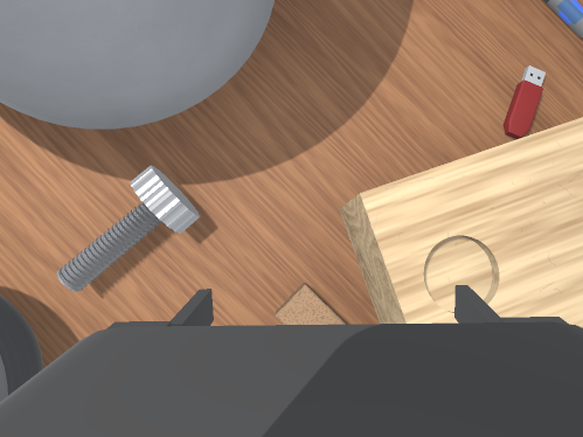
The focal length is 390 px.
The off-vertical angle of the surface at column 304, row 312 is 90°.
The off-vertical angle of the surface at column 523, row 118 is 89°.
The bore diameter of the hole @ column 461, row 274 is 3.4 cm.
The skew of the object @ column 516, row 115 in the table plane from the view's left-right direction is 68°.
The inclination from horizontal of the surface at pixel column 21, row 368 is 86°.
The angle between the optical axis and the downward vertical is 4°.
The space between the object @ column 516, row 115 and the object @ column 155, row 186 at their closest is 19.8 cm.
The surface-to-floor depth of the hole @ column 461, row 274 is 0.6 cm.
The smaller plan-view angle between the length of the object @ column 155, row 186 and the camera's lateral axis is 42°.
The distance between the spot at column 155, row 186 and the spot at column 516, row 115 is 22.0 cm.
